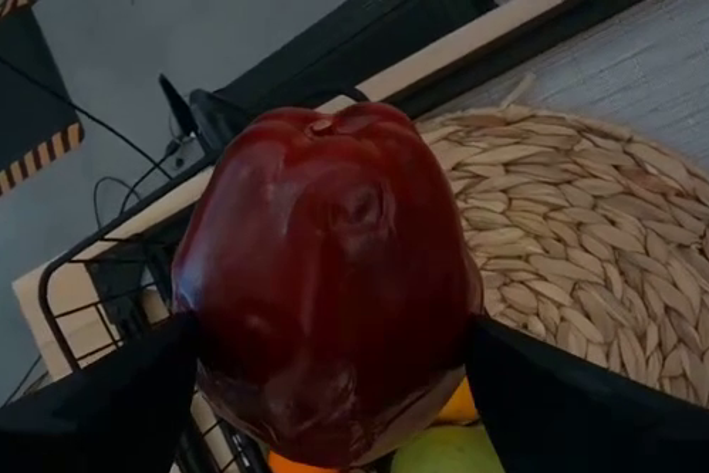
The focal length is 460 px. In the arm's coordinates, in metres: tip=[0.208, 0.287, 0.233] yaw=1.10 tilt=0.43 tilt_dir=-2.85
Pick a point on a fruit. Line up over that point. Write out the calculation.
Fruit: at (328, 286)
Spot straight below the gripper: (338, 339)
Error right in the picture ≈ 0.003 m
Error up in the picture ≈ 0.015 m
Picture right, in the arm's axes = (cos(yaw), sin(yaw)) = (cos(1.10), sin(1.10)) = (0.454, 0.891)
Picture up, in the arm's axes = (-sin(yaw), cos(yaw)) = (-0.891, 0.454)
Move = error right × picture right + error up × picture up = 0.003 × (0.454, 0.891) + 0.015 × (-0.891, 0.454) = (-0.012, 0.009) m
Goal = tip + move = (0.208, 0.287) + (-0.012, 0.009) = (0.196, 0.296) m
Length of the move = √((-0.012)² + 0.009²) = 0.015 m
Lined up before the move (within 0.02 m)? 0.015 < 0.02, so yes
